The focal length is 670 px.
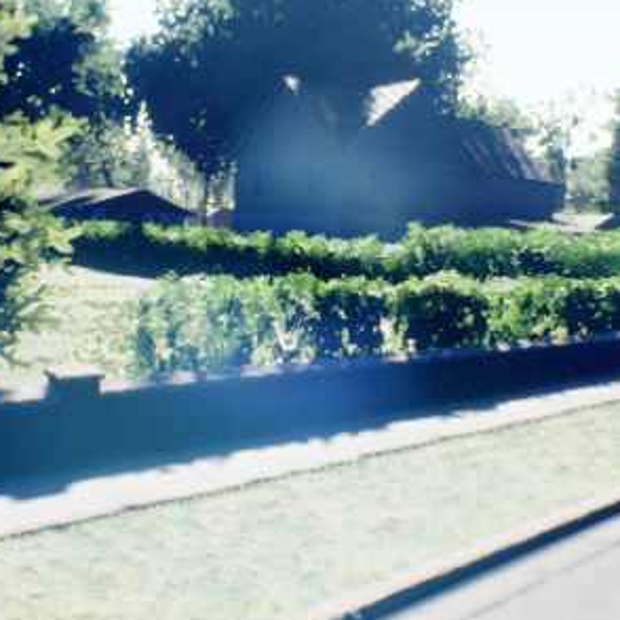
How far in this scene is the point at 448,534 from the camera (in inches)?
221

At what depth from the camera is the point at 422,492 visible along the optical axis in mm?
6497

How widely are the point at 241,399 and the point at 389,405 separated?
251 cm

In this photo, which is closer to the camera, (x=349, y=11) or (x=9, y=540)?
(x=9, y=540)

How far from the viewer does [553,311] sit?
13523 millimetres

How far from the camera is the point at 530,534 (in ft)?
18.8

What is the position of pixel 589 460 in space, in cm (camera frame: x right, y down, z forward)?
(315, 167, 775)

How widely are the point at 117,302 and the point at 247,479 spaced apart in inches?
582

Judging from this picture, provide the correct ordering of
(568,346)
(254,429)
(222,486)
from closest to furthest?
(222,486) < (254,429) < (568,346)

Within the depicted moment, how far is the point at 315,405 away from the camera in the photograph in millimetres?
8679

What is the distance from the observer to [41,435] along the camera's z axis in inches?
257

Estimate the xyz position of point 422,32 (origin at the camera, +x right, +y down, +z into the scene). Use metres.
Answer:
(9.51, -23.47, 55.23)

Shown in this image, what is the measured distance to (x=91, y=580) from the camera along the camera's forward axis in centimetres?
458

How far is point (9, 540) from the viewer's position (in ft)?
16.6

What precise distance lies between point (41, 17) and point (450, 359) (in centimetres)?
6902

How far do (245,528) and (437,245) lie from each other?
53.2 feet

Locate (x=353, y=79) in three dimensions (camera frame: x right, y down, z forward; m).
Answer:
(3.24, -17.32, 49.11)

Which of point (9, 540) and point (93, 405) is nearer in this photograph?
point (9, 540)

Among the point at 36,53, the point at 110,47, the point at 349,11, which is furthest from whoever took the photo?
the point at 110,47

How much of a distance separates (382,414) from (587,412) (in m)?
3.17

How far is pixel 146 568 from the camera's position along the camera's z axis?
4.79 metres

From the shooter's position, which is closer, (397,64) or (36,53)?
(397,64)

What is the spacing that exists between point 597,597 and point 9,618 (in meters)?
3.95
